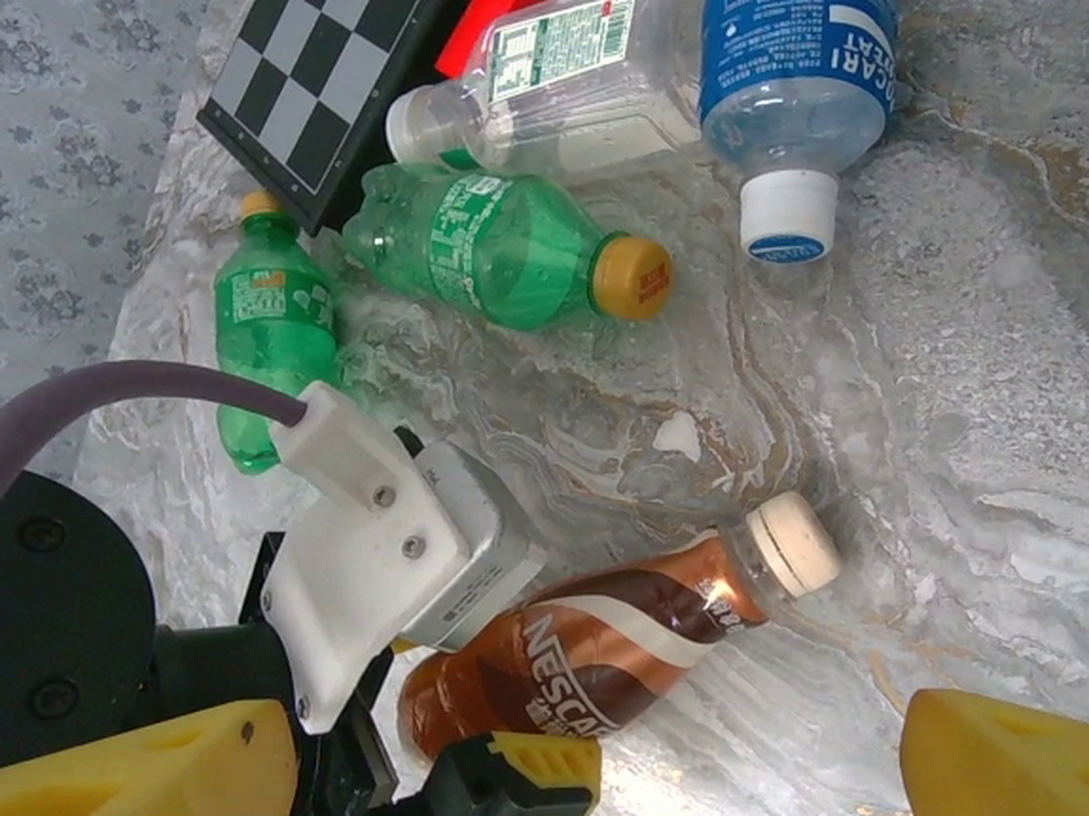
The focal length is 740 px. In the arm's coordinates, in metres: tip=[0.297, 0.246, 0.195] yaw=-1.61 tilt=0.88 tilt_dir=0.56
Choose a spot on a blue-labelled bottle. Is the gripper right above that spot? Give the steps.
Blue-labelled bottle: pixel (796, 72)
Where the gripper would land: (908, 667)
Gap right in the image ≈ 0.003 m
Gap up in the image ≈ 0.175 m
Image right, in the arm's axes = (cos(yaw), sin(yaw)) = (cos(-1.61), sin(-1.61)) = (-0.039, -0.999)
Image up, in the arm's axes = (-sin(yaw), cos(yaw)) = (0.999, -0.039)
Move = gap right × image right + gap up × image up = 0.003 × (-0.039, -0.999) + 0.175 × (0.999, -0.039) = (0.175, -0.010) m
New position = tip + move = (0.297, 0.246) + (0.175, -0.010) = (0.472, 0.236) m
Length of the move = √(0.175² + (-0.010)²) = 0.175 m
Lined up (within 0.02 m)? 0.175 ≥ 0.02, so no
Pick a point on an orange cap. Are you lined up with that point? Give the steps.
Orange cap: pixel (633, 277)
Where the gripper would land: (908, 667)
Gap right in the image ≈ -0.066 m
Gap up in the image ≈ 0.136 m
Image right, in the arm's axes = (cos(yaw), sin(yaw)) = (cos(-1.61), sin(-1.61)) = (-0.039, -0.999)
Image up, in the arm's axes = (-sin(yaw), cos(yaw)) = (0.999, -0.039)
Move = gap right × image right + gap up × image up = -0.066 × (-0.039, -0.999) + 0.136 × (0.999, -0.039) = (0.138, 0.061) m
New position = tip + move = (0.297, 0.246) + (0.138, 0.061) = (0.435, 0.307) m
Length of the move = √(0.138² + 0.061²) = 0.151 m
Lined up (within 0.02 m)? 0.151 ≥ 0.02, so no
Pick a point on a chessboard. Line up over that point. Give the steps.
Chessboard: pixel (303, 82)
Where the gripper would land: (908, 667)
Gap right in the image ≈ -0.270 m
Gap up in the image ≈ 0.315 m
Image right, in the arm's axes = (cos(yaw), sin(yaw)) = (cos(-1.61), sin(-1.61)) = (-0.039, -0.999)
Image up, in the arm's axes = (-sin(yaw), cos(yaw)) = (0.999, -0.039)
Move = gap right × image right + gap up × image up = -0.270 × (-0.039, -0.999) + 0.315 × (0.999, -0.039) = (0.325, 0.257) m
New position = tip + move = (0.297, 0.246) + (0.325, 0.257) = (0.622, 0.503) m
Length of the move = √(0.325² + 0.257²) = 0.414 m
Lined up to begin with (within 0.02 m)? 0.414 ≥ 0.02, so no
